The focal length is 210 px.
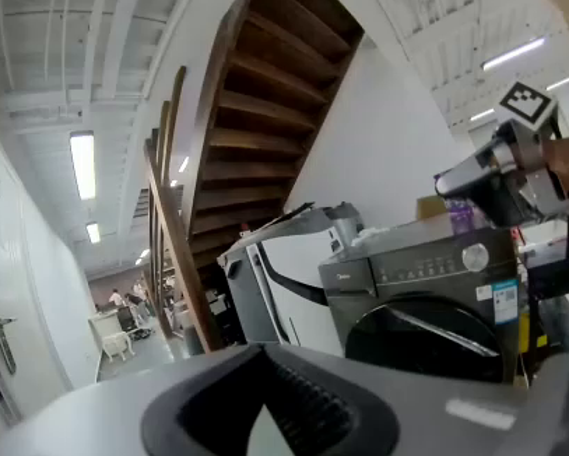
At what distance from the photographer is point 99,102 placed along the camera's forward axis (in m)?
1.054

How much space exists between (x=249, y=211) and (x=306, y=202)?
654 millimetres

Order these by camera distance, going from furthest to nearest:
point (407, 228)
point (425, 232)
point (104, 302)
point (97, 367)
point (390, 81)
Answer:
point (104, 302) → point (97, 367) → point (390, 81) → point (407, 228) → point (425, 232)

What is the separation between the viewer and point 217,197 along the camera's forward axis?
1.810m

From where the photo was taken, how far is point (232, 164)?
1.736 metres

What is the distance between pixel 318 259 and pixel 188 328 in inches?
65.19

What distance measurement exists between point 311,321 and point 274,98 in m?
1.660

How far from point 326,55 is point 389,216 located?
1.566m

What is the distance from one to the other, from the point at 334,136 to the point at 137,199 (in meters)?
2.982

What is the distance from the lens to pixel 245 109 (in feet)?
4.507

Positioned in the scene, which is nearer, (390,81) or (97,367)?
(390,81)

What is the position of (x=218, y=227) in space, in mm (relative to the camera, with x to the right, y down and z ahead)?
(-646, -12, 2006)

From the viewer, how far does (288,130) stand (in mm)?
1921

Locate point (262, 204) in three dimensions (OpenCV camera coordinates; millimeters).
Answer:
(-263, -279, 2496)

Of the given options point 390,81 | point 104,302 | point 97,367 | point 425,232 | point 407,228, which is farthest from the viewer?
point 104,302

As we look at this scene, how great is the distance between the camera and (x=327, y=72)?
5.540 ft

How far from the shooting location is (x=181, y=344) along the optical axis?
105.86 inches

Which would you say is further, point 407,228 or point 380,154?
point 380,154

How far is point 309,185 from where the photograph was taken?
2.318 m

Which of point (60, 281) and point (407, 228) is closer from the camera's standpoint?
point (407, 228)

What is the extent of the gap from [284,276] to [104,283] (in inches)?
175.71

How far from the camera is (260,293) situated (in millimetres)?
1101

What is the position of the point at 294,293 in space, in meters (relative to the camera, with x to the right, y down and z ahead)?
(0.053, 0.321, 1.014)
